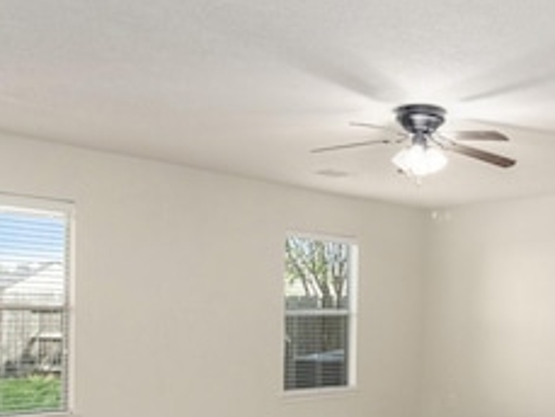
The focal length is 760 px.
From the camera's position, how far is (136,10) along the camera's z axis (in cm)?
333

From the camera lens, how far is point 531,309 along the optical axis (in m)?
6.87

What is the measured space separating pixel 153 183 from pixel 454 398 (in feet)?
12.0

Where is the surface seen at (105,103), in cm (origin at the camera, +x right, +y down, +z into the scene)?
(-90, -56, 468)

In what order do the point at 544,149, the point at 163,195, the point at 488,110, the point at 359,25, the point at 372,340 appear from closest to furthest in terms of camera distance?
the point at 359,25 → the point at 488,110 → the point at 544,149 → the point at 163,195 → the point at 372,340

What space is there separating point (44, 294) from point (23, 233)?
1.41ft

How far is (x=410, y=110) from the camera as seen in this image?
4155 mm

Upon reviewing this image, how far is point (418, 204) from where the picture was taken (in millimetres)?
7744

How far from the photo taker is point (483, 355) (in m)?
7.26

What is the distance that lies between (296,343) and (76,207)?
226 cm

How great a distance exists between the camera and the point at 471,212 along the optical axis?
7.60 meters

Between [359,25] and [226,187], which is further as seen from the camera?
[226,187]

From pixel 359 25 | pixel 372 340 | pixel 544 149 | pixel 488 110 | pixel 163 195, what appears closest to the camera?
pixel 359 25

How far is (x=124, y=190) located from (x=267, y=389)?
2.01 m

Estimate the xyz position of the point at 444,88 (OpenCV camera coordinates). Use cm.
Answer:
(86, -61, 388)

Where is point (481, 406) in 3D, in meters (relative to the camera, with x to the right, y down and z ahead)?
(2.01, 1.97, 7.22)

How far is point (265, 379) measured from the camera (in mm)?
6620

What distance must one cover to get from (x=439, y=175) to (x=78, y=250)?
2751 mm

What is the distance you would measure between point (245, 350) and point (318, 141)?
217cm

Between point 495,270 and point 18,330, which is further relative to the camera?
point 495,270

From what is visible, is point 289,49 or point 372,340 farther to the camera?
point 372,340

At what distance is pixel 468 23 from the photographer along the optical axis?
308 cm

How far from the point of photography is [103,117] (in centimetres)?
502
